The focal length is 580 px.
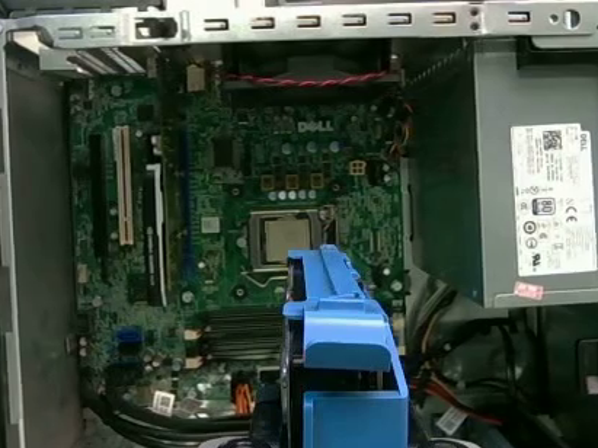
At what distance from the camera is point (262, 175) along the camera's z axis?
423 mm

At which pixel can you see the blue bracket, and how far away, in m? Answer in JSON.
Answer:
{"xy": [344, 409], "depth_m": 0.115}

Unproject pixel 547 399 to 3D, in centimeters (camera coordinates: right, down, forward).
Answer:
(18.8, 13.2, 44.2)

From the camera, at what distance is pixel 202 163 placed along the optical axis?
423mm

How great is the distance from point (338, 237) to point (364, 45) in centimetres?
18.2

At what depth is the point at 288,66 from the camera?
28.2 cm

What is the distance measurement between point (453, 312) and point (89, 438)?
0.288 meters

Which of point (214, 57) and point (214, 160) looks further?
point (214, 160)

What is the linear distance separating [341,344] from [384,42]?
0.661 ft

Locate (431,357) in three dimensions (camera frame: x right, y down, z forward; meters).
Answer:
(0.099, 0.099, 0.437)

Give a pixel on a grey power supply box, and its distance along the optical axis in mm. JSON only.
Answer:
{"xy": [547, 191], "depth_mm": 296}

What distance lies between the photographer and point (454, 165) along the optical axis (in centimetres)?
33.2

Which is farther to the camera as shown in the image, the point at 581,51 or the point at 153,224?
the point at 153,224

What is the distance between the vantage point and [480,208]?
0.968ft

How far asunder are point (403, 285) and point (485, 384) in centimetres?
10.0

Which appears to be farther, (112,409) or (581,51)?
(112,409)

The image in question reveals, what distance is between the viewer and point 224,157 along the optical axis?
16.64 inches

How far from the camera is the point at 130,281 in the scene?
425mm

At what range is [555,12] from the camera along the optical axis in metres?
0.274
